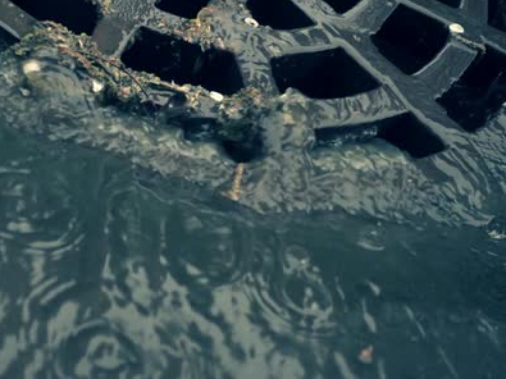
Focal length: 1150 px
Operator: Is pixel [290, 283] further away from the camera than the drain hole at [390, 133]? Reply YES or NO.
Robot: NO.
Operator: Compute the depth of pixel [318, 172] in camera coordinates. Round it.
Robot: 76 cm.
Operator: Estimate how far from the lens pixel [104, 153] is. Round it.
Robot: 74 cm.
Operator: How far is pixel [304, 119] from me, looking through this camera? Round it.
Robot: 78 cm.
